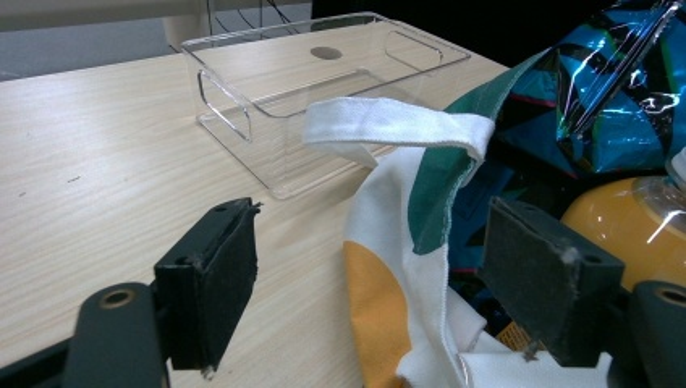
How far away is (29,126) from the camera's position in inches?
12.79

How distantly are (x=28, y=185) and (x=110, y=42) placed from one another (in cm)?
216.8

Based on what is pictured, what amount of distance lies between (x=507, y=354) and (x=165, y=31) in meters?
2.323

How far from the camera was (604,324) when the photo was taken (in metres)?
0.066

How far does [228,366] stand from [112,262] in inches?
4.34

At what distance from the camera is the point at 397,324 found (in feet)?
0.573

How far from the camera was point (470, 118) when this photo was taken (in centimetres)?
15.2

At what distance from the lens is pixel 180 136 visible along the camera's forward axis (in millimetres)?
343

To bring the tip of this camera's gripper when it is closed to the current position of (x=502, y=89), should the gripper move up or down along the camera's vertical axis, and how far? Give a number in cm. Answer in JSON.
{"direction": "up", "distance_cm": 5.6}

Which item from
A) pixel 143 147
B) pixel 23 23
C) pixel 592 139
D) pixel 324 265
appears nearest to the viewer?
pixel 592 139

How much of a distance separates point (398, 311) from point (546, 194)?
3.66 inches

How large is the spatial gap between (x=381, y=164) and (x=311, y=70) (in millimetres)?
308

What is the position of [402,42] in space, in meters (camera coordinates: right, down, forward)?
(0.076, -0.193, 0.447)

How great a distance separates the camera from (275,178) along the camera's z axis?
0.961 feet

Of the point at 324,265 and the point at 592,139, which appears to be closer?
the point at 592,139

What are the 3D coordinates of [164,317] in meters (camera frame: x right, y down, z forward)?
(-0.032, 0.022, 0.062)

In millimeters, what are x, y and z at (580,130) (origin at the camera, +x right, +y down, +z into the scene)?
(99, -27, 146)

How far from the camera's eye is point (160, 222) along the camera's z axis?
0.263 metres

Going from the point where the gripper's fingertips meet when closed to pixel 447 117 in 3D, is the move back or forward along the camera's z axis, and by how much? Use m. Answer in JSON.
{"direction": "forward", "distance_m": 0.040}

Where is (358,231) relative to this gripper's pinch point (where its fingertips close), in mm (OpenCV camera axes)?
(0, 16, 100)

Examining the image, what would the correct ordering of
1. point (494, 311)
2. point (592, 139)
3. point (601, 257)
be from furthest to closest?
point (494, 311) > point (592, 139) > point (601, 257)

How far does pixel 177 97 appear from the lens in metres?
0.394

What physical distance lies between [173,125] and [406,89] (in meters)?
0.235

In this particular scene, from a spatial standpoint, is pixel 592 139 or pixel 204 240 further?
pixel 592 139

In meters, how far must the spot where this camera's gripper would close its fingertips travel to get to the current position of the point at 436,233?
0.035

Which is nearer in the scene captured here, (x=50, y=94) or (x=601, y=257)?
(x=601, y=257)

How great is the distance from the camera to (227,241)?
0.245 ft
